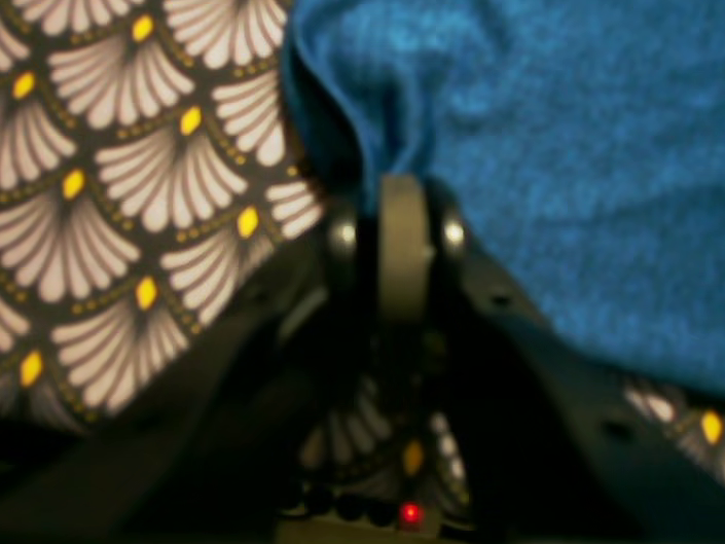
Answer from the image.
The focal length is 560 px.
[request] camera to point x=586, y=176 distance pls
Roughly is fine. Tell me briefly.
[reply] Around 0.12 metres.
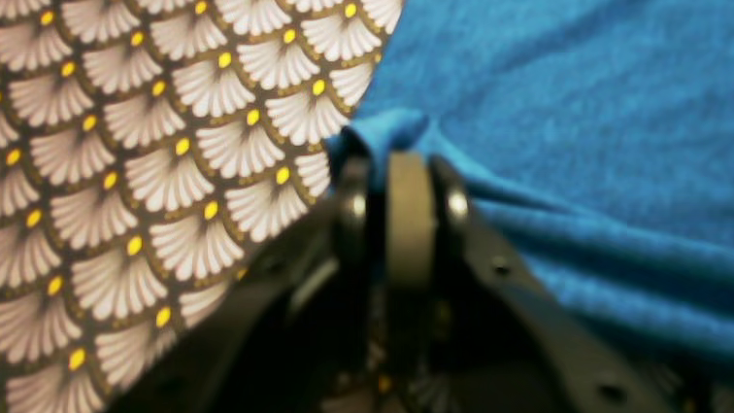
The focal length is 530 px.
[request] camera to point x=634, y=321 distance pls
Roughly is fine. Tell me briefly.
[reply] Around 0.16 metres.
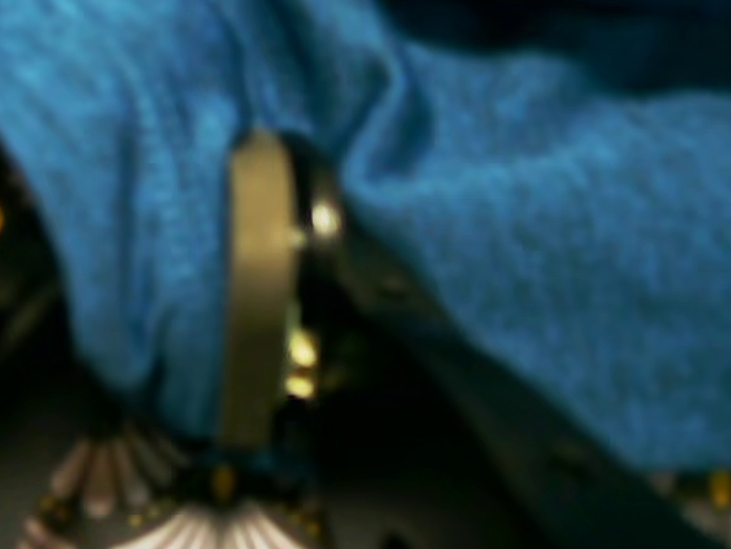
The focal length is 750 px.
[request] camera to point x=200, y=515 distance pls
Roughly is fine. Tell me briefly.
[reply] Around 0.12 metres.
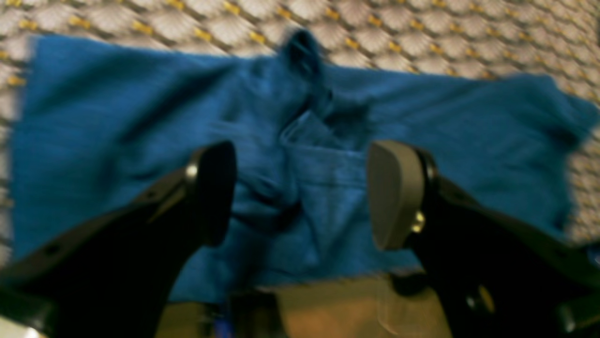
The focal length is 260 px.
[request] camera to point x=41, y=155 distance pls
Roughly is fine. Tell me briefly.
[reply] Around 0.14 metres.
